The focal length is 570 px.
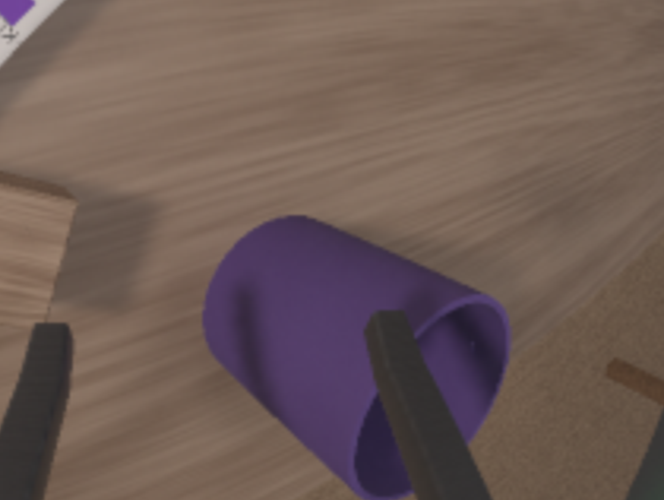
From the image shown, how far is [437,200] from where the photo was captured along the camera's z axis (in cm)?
33.6

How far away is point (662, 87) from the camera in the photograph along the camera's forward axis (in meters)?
0.559

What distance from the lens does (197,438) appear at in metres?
0.276

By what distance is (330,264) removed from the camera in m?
0.219

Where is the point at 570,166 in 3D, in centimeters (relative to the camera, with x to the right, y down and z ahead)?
(20.0, -6.4, 44.0)

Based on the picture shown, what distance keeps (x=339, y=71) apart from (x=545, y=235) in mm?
257

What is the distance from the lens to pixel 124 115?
7.94 inches

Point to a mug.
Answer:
[314, 349]

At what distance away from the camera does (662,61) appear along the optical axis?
21.49 inches

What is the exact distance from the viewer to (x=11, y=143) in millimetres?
176

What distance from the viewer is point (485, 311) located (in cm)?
22.0

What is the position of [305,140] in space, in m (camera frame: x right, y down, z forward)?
(-0.012, -0.050, 0.260)
